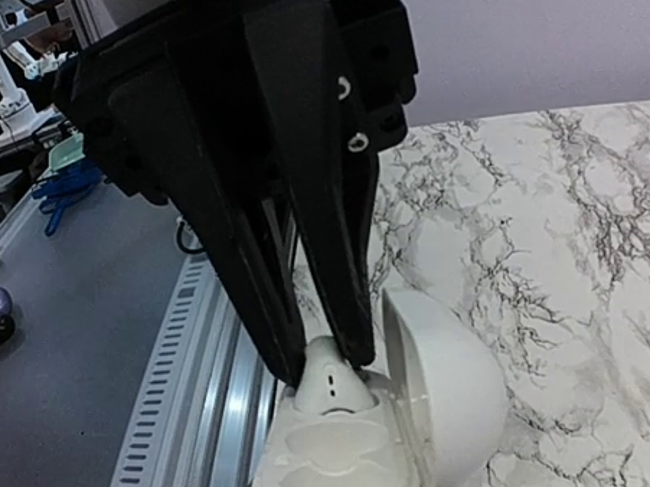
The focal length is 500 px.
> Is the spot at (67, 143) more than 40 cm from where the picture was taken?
Yes.
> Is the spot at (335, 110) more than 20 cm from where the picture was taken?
No.
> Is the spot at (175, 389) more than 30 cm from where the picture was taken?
Yes.
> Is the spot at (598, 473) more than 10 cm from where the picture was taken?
Yes.
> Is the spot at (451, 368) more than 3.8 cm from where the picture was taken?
Yes.
